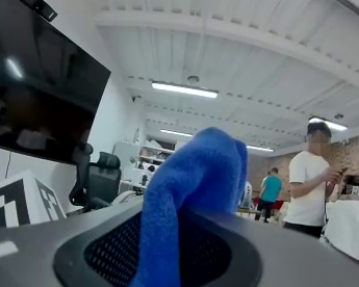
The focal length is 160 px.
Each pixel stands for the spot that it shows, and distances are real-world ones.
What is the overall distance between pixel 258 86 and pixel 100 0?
302.3cm

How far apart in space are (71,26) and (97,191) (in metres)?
1.90

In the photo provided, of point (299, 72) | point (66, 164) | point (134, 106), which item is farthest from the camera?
point (134, 106)

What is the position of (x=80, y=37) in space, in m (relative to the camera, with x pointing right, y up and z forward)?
(-1.201, 1.287, 1.445)

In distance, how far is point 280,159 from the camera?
4.84 meters

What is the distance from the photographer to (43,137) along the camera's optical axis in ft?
2.19

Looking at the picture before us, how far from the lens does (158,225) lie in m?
0.08

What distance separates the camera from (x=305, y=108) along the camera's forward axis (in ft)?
10.28

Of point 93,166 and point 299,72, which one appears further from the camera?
point 299,72

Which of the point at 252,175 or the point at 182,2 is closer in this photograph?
the point at 182,2

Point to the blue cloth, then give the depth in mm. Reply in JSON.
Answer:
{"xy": [182, 176], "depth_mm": 88}

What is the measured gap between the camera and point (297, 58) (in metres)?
1.68

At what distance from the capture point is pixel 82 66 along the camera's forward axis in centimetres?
81.3

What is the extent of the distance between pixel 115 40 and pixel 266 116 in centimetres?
390.3

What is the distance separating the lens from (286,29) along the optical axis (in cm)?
148.3

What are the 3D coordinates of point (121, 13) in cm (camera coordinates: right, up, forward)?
(-72.9, 167.6, 154.9)

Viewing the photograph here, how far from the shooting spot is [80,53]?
30.64 inches

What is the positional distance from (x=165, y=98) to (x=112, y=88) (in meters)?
1.51
